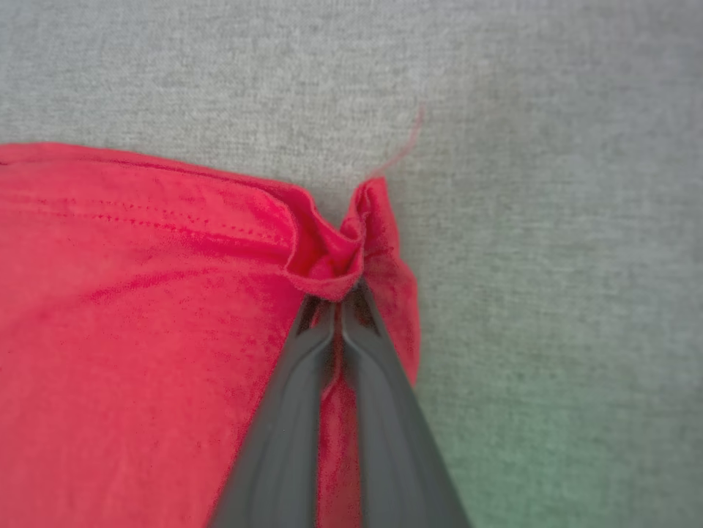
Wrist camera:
From the camera, how far is pixel (624, 402)? In mm, please.
Around 94 mm

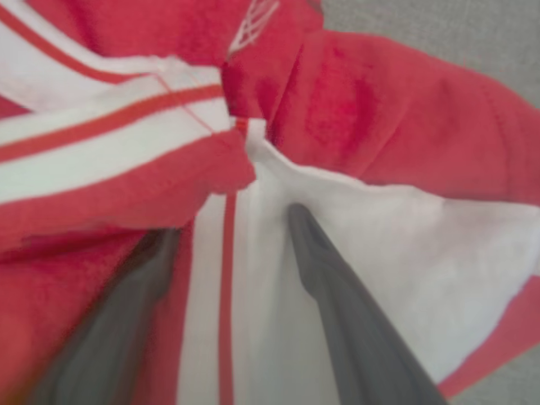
From the camera, how far is pixel (445, 18)? In mm, please.
Around 104 mm

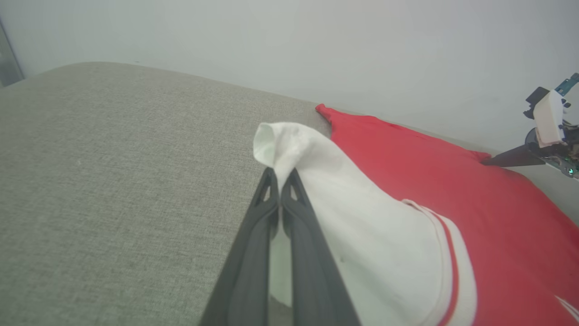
From the camera, how far is the plain pale wall @ (316, 45)? In mm, please.
Around 503 mm

